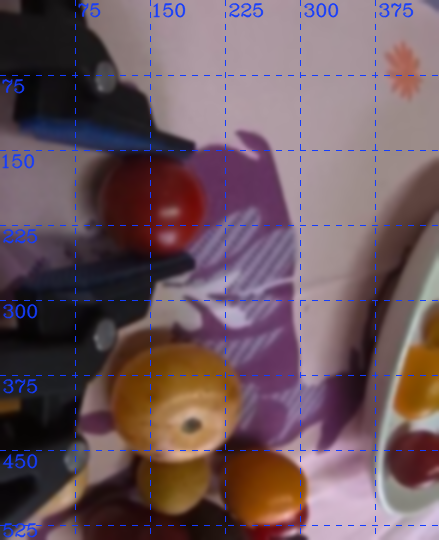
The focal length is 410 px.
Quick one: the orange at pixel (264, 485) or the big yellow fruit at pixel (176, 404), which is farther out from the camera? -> the orange
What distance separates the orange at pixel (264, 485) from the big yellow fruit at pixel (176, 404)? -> roughly 6.3cm
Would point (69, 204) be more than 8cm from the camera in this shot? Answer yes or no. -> yes
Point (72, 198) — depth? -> roughly 11.8cm
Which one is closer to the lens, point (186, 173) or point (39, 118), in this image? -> point (39, 118)
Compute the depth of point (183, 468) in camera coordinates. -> roughly 13.3cm
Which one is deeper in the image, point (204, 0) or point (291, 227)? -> point (291, 227)
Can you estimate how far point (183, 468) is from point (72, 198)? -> roughly 9.8cm
